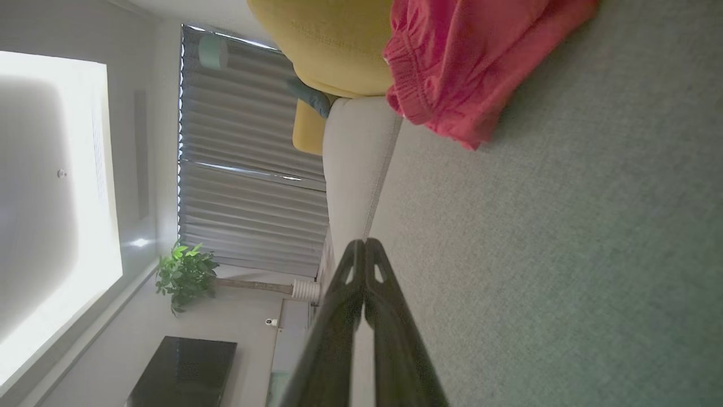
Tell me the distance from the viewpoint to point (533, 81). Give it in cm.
15.6 cm
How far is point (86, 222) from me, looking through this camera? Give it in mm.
2511 mm
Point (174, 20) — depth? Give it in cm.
297.0 cm
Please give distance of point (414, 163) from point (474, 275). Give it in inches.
6.1 in
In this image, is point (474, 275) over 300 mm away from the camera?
no
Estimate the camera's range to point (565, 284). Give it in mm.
126 mm
